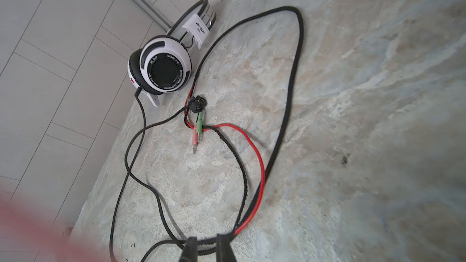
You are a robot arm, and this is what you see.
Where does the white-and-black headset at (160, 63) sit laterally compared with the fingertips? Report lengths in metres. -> Left by 0.079 metres.
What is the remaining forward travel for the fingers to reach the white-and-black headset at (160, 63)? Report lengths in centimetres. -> 30.7 centimetres.
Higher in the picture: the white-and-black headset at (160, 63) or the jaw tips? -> The white-and-black headset at (160, 63).
